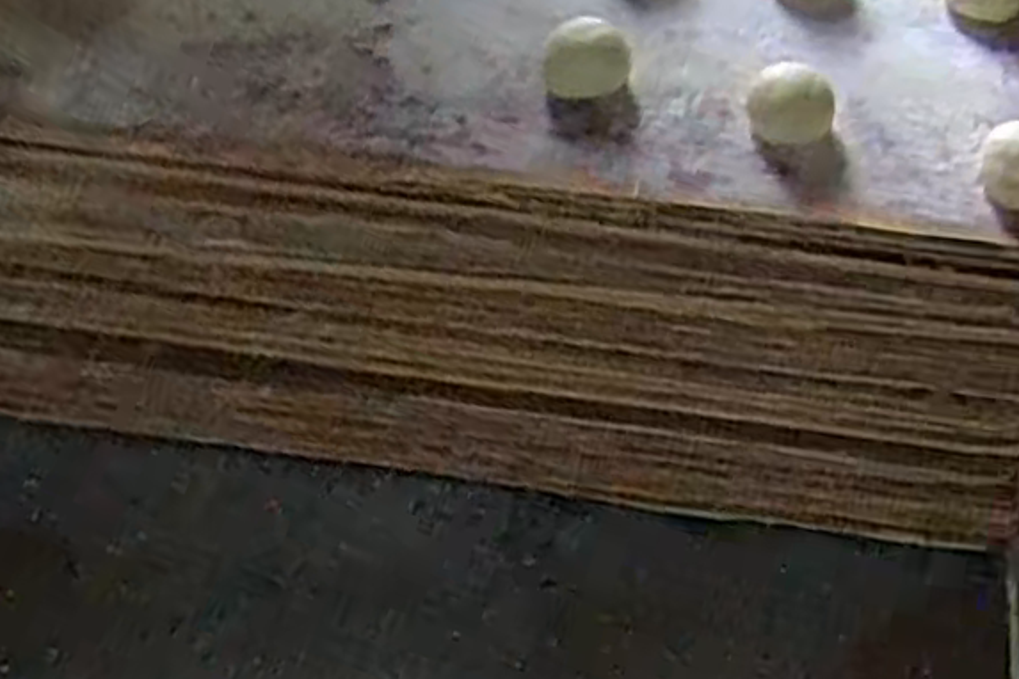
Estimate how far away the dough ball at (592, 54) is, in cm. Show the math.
Opposite edges: (541, 59), (632, 59)
True span ~ 3.4 cm
Span in the image = 632 - 541 = 91 px
Focal length ~ 1140 px
Distance from the camera = focal length * true span / span in the image = 1140 * 3.4 / 91 = 42.6 cm
